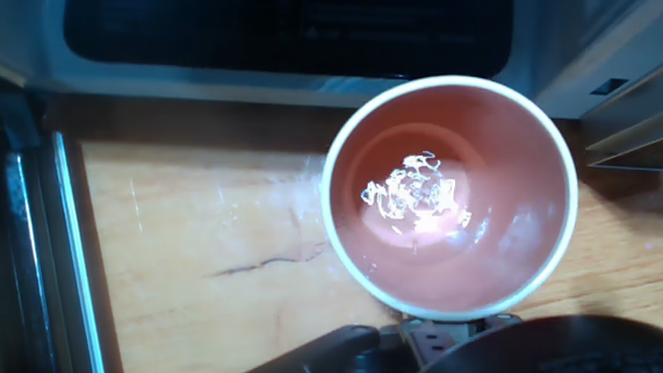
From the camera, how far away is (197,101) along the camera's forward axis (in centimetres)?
37.7

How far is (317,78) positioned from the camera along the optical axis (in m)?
0.31

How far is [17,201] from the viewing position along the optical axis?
308 millimetres

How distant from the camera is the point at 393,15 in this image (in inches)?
12.35

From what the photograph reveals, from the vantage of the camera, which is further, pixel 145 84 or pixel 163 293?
pixel 163 293

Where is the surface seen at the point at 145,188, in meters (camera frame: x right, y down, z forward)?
(-0.130, 0.002, 0.373)

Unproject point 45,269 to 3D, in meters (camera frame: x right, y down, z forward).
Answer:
(-0.167, 0.048, 0.315)

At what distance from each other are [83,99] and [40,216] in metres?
0.10

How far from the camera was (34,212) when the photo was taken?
0.32 meters

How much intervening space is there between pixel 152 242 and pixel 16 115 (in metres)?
0.11

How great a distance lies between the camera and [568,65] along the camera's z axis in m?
0.24

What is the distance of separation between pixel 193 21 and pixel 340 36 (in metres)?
0.09

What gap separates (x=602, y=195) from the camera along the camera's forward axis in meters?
0.35

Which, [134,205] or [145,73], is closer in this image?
[145,73]

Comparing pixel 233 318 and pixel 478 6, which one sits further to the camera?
pixel 233 318

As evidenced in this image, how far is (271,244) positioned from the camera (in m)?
0.36

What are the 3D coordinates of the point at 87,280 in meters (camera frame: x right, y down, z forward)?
(-0.157, 0.061, 0.347)

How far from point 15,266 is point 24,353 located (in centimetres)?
4.8

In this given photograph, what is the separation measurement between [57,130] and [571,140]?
1.126 feet

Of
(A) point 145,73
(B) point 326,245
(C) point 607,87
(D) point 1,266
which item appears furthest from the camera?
(B) point 326,245

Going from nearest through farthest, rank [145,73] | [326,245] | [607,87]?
[607,87]
[145,73]
[326,245]

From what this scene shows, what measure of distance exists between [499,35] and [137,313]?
0.972ft

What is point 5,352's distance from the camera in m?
0.28
